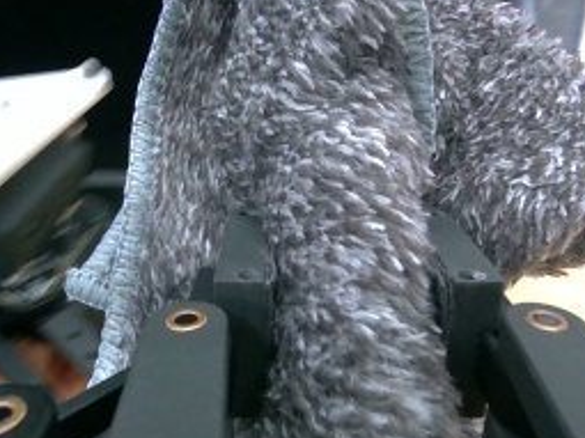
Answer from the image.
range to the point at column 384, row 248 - 8 centimetres.
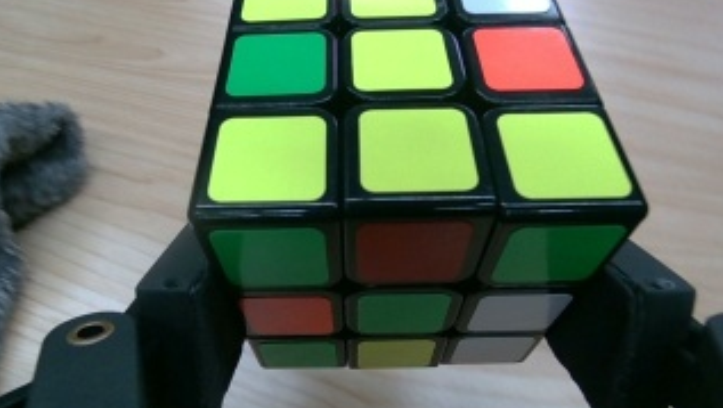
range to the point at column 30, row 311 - 18 centimetres.
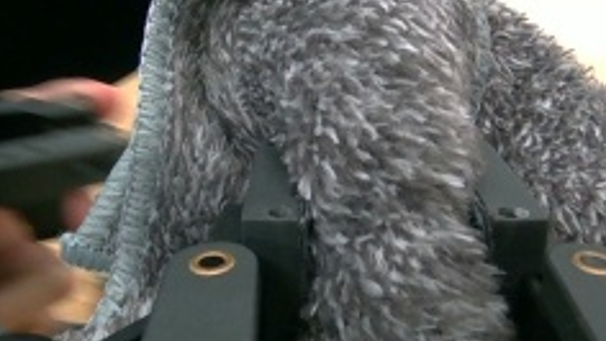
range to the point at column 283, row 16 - 10 centimetres.
